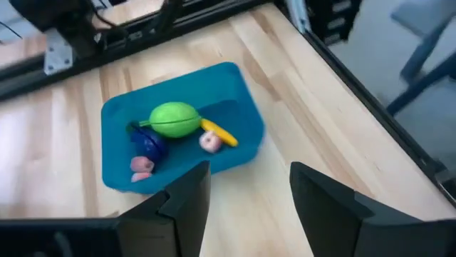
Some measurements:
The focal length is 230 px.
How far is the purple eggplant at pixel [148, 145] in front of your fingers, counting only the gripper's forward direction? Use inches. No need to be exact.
7 in.

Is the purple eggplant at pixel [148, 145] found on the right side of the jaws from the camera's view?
No.

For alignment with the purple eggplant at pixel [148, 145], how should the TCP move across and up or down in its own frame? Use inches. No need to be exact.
Left by 5 in, down by 3 in.

